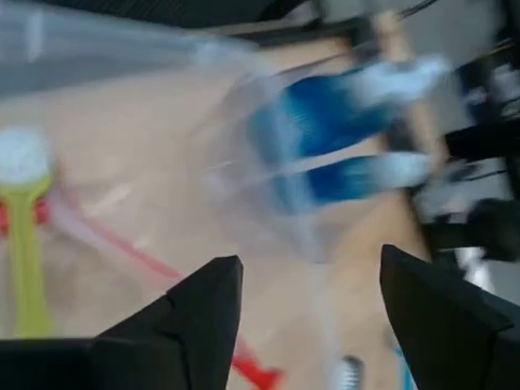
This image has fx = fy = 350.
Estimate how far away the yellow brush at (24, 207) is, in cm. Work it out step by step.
Physical size ≈ 14.8 cm
Opposite edges: (6, 128), (51, 326)
Size in pixels = √((51 - 6)² + (326 - 128)²) = 203 px
Depth = focal length × physical size / size in pixels = 350 × 14.8 / 203 = 25.5 cm
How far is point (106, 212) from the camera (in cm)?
28.7
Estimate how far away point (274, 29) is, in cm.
41.9
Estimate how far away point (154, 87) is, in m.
0.326
